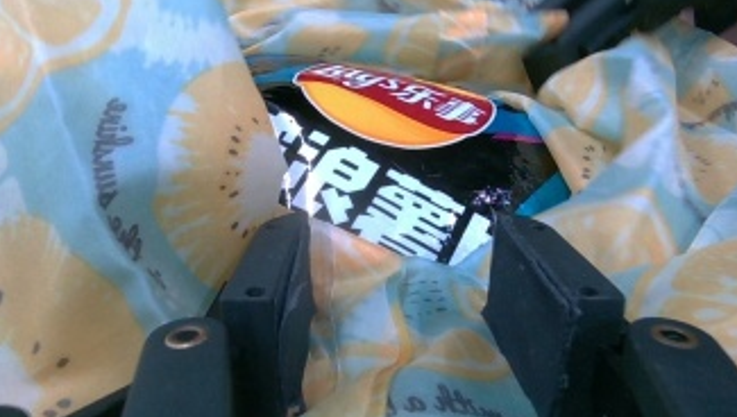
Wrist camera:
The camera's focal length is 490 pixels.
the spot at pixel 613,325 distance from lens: 6.9 centimetres
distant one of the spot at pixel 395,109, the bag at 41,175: the spot at pixel 395,109
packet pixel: 382,159
